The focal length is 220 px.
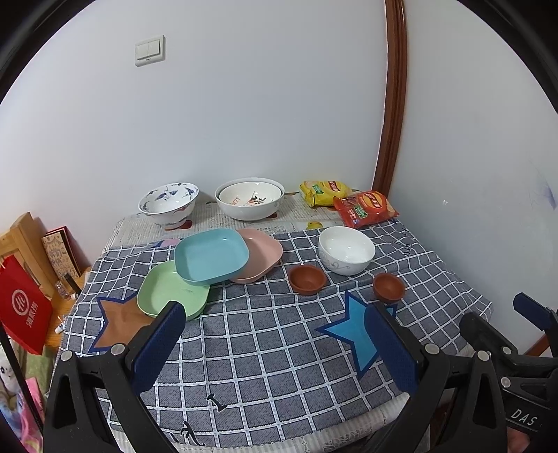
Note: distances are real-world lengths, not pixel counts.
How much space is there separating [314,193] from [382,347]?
57.8cm

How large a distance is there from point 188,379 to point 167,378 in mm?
36

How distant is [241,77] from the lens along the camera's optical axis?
0.48 m

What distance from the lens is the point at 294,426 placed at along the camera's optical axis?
0.677ft

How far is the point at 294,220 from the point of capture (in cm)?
59.0

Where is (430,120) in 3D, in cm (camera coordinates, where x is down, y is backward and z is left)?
(-39.8, -47.8, -50.6)

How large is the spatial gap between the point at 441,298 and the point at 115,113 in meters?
1.00

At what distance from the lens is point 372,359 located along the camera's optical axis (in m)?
0.28

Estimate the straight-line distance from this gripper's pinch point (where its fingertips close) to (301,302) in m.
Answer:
0.26

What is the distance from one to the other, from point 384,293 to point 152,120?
29.37 inches

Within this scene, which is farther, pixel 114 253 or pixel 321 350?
pixel 114 253

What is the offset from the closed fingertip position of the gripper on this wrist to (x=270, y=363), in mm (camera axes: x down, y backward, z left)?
(146, -154, 8)

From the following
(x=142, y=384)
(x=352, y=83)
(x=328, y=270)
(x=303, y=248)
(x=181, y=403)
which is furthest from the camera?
(x=352, y=83)

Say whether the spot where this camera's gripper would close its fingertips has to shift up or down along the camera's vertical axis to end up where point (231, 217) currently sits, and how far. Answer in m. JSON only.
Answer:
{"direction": "up", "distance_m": 0.104}

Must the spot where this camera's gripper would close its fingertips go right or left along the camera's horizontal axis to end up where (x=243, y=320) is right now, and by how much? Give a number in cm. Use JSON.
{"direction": "left", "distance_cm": 5.4}

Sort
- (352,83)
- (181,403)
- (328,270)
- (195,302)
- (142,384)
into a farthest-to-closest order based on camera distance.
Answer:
(352,83) → (328,270) → (195,302) → (181,403) → (142,384)

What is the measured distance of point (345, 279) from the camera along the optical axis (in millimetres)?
423

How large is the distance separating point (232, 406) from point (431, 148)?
833 mm

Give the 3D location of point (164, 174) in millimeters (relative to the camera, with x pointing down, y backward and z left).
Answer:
(-212, -585, 347)

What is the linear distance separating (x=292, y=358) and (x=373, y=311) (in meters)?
0.24

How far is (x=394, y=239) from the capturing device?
1.753ft

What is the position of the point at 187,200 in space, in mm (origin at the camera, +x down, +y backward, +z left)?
(-128, -603, 266)

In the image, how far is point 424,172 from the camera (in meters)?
0.58

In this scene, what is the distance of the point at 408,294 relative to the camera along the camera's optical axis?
37.9 cm

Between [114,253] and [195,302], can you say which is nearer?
[195,302]

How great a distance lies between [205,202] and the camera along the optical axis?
669 millimetres

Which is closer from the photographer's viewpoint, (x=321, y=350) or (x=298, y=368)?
(x=298, y=368)
